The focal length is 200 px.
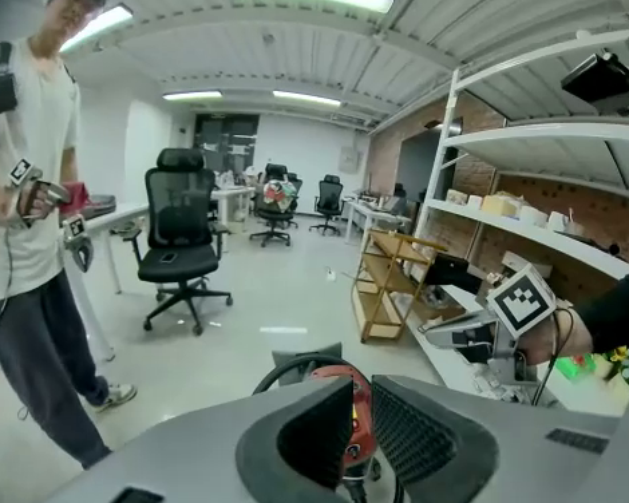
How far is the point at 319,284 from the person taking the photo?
210.2 cm

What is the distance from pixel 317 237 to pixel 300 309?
7.757 feet

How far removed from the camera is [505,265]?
867 millimetres

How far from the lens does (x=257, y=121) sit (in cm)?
510.8

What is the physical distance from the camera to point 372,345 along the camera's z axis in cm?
127.7

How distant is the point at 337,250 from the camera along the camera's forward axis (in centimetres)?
321.6

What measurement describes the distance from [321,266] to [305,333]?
1.241 metres

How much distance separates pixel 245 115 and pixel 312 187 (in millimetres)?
2685

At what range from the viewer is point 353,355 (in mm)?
1191

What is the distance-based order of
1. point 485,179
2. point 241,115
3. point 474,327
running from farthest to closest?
1. point 241,115
2. point 485,179
3. point 474,327

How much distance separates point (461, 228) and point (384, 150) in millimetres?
3099

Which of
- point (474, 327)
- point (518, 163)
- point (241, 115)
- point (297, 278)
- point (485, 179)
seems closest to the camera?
point (474, 327)

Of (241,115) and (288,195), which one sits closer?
(288,195)

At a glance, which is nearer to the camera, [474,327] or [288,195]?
[474,327]

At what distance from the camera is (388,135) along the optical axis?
3903 mm

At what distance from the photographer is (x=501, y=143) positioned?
28.42 inches

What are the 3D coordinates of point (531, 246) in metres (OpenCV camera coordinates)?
(1.420, -0.084, 0.872)

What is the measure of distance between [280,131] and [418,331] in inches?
224.79

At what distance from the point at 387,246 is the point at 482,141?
33.00 inches

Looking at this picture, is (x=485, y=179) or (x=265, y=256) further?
(x=265, y=256)

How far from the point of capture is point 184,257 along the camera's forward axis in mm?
1320

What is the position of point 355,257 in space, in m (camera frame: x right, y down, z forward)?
(0.609, 0.085, 3.004)

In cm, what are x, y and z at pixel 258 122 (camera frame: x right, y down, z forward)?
(-157.7, -342.9, 511.3)
